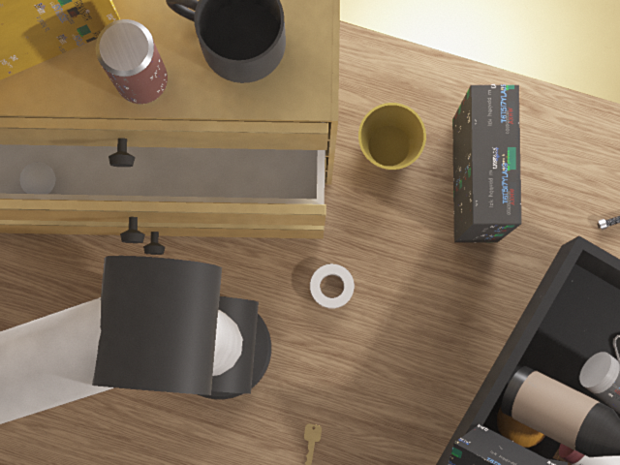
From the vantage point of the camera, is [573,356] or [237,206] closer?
[237,206]

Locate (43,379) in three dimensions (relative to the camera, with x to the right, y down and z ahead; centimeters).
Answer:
(-22.5, 12.4, 118.2)

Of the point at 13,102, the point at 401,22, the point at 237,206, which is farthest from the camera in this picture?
the point at 401,22

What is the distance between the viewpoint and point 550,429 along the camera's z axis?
1.659 metres

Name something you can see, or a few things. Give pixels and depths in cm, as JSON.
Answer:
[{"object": "can", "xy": [132, 61], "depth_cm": 127.1}, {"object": "key", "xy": [312, 438], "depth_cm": 179.5}]

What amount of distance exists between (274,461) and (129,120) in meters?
0.577

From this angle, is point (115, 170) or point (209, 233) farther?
point (209, 233)

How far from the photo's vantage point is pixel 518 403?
5.499ft

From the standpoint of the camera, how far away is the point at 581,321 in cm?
181.2

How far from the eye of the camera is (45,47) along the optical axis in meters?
1.367

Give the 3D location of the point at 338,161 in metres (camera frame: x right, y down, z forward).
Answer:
(0.038, -0.093, 1.838)

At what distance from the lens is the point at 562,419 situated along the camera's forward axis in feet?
5.405

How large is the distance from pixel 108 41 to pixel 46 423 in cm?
69.2

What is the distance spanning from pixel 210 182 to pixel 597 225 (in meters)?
0.538

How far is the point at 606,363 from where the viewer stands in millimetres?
1704

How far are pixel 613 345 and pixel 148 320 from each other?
0.852 metres

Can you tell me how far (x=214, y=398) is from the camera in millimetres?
1772

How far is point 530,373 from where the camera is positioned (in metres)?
1.690
